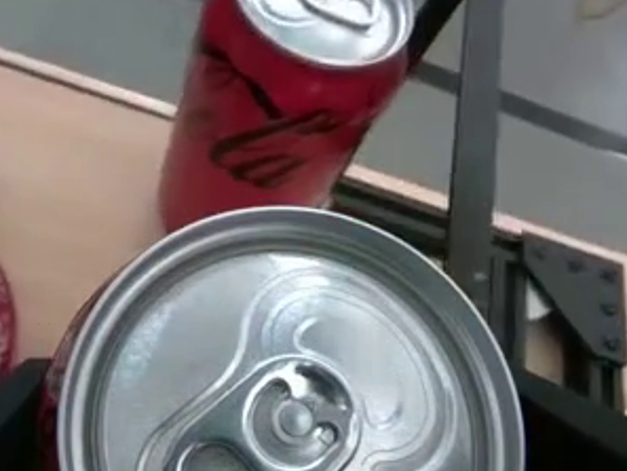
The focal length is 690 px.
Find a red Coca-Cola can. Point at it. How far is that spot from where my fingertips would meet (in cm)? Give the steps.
Where the fingertips would meet: pixel (280, 395), depth ≈ 10.9 cm
Red Coca-Cola can: pixel (294, 74), depth ≈ 18.8 cm
Ahead = object depth - fingertip depth = 18.8 - 10.9 = 7.9 cm
Right of the fingertips ≈ 1.2 cm
Down from the fingertips ≈ -7.4 cm
Total distance = √(ahead² + right² + down²) = √(7.9² + 1.2² + (-7.4)²) = 10.9 cm
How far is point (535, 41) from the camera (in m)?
1.790
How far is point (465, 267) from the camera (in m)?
0.151
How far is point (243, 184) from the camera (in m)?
0.228
